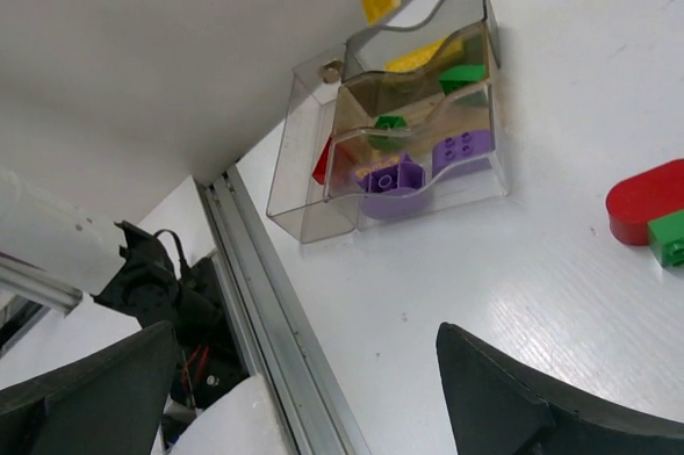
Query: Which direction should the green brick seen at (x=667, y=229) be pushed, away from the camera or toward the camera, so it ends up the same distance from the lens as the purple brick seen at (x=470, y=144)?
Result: Away from the camera
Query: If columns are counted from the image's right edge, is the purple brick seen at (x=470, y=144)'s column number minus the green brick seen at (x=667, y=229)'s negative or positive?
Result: Positive
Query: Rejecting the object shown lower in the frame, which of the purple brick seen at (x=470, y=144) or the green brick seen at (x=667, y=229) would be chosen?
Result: The purple brick
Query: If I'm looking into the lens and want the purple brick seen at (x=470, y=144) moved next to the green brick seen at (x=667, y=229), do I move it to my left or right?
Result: Left
